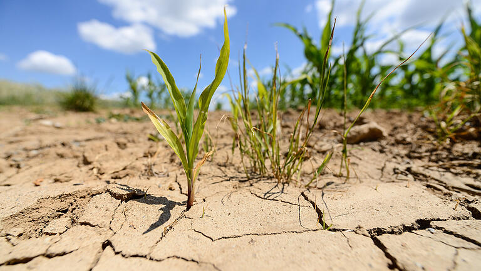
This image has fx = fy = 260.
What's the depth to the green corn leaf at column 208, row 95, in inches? I'd estimate 11.5 inches.
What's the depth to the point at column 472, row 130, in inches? I'd estimate 19.7 inches.
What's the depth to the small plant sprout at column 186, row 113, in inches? I'd estimate 11.7 inches.
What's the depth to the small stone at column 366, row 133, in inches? I'd estimate 21.4 inches.
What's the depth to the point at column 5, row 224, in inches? I'd estimate 11.4 inches.
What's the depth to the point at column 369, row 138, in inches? I'd estimate 21.8 inches.
